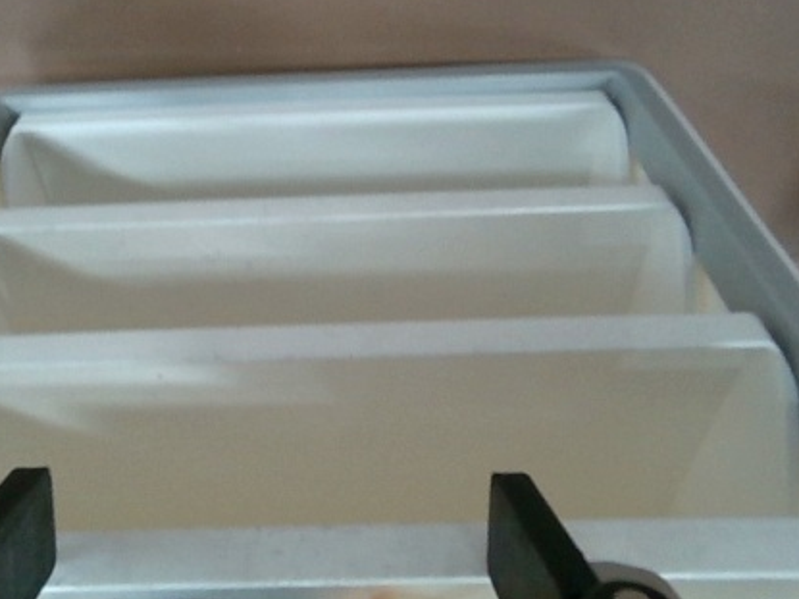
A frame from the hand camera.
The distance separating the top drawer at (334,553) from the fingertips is 1.6 cm.
